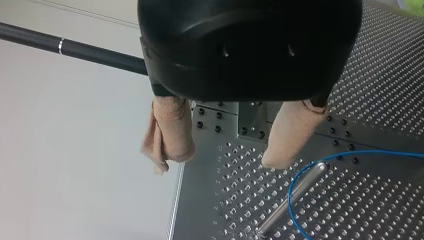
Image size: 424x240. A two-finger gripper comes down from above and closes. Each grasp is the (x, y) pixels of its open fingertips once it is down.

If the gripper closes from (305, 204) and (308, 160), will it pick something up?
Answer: Yes

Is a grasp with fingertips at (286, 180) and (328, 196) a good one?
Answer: Yes

